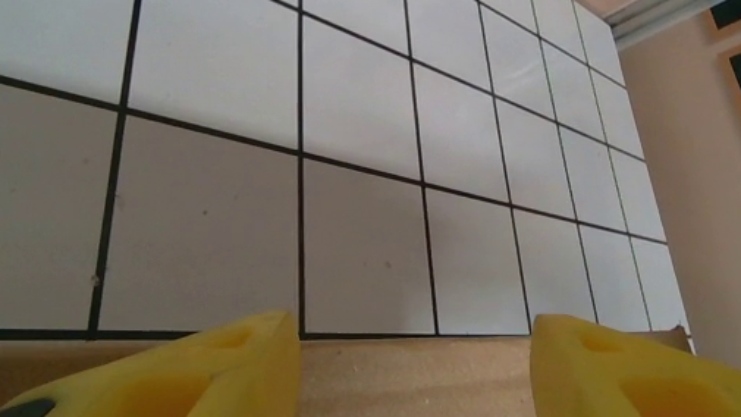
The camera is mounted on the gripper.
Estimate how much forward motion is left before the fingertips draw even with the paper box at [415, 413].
About 12.8 cm
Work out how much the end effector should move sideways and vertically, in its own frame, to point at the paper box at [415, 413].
Right by 0.3 cm and down by 18.5 cm
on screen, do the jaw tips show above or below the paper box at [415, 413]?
Above
